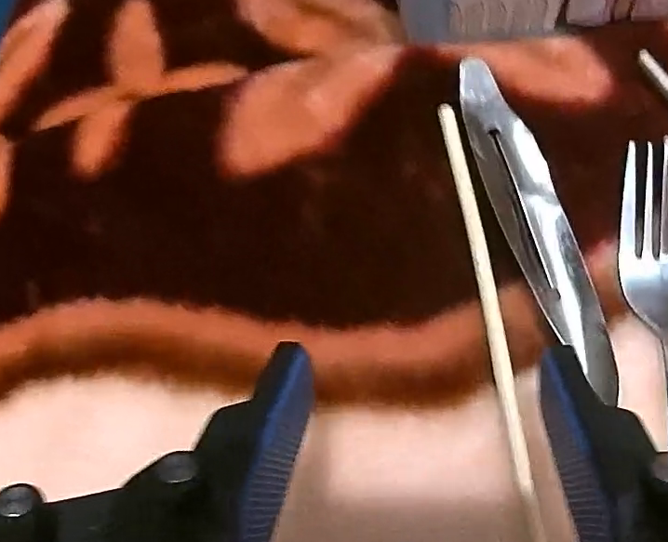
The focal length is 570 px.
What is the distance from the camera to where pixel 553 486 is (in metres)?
0.133

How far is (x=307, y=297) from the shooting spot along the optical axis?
0.164m

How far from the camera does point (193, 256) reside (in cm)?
17.6

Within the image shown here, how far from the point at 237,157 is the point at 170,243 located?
0.035 metres

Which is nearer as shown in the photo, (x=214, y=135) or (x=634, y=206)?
(x=634, y=206)

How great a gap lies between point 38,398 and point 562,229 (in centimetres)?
17.2

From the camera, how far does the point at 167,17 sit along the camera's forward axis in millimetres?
230

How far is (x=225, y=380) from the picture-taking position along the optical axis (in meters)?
0.160

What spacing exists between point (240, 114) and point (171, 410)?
0.100m

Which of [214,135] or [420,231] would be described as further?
[214,135]

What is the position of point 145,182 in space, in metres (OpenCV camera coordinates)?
(-0.065, -0.029, 0.189)

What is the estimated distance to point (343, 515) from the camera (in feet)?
0.463

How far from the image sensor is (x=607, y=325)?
0.145m

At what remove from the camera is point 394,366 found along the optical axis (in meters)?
0.153

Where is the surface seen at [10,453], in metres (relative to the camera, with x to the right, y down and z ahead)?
(-0.109, 0.062, 0.163)

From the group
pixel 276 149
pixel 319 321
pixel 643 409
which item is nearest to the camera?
pixel 643 409

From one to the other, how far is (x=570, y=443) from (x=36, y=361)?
0.162 meters

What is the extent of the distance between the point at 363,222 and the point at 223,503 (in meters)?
0.105

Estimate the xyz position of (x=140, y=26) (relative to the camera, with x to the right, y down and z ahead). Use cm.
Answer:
(-9.0, -10.5, 23.0)

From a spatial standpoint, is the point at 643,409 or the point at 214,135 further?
the point at 214,135

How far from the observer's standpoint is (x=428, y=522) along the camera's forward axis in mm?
136

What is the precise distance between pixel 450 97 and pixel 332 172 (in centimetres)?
4.7

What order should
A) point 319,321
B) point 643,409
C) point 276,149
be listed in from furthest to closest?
1. point 276,149
2. point 319,321
3. point 643,409
